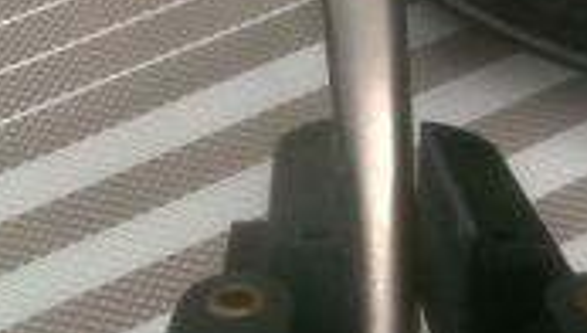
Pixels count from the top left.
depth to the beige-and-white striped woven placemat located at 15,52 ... 17.7 cm
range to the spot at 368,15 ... 9.7 cm
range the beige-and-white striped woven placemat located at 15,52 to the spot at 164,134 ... 4.3 cm
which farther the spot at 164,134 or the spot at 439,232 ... the spot at 164,134
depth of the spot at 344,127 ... 9.5 cm
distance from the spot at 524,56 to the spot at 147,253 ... 10.0 cm
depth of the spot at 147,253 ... 16.2 cm
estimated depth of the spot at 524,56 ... 17.6 cm
